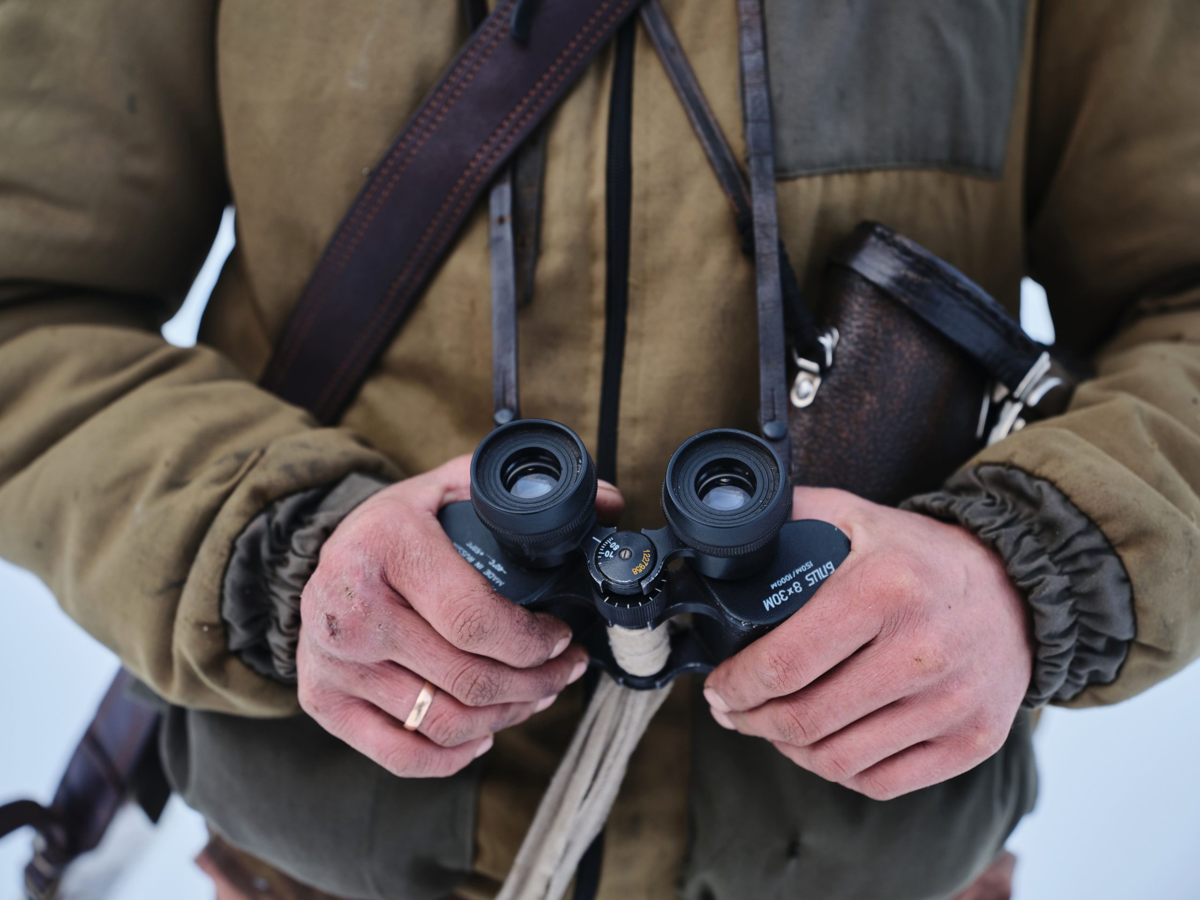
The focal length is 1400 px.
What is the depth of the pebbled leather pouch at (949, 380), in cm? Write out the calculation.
Edges: (834, 261), (1063, 409)
Physical size ≈ 10.5 cm
Size in the image = √((1063 - 834)² + (409 - 261)²) = 273 px
Distance from the camera = focal length · physical size / size in the image = 1400 · 10.5 / 273 = 53.8 cm
